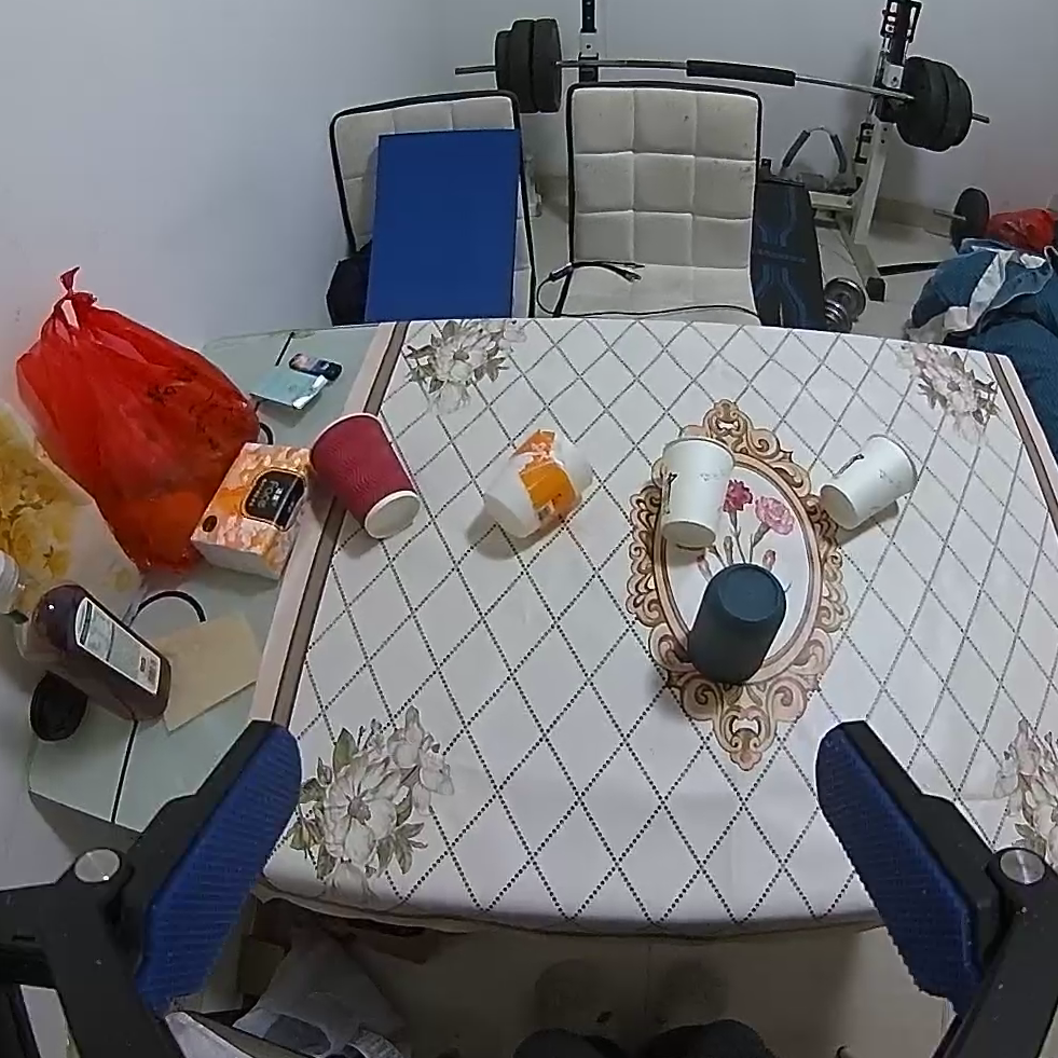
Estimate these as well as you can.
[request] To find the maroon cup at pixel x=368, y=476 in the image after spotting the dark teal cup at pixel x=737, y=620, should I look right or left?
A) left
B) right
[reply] A) left
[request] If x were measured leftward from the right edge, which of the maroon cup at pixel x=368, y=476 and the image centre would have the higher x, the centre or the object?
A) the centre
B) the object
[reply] B) the object
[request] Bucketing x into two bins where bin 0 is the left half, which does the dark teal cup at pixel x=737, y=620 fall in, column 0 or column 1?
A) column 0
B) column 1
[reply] B) column 1
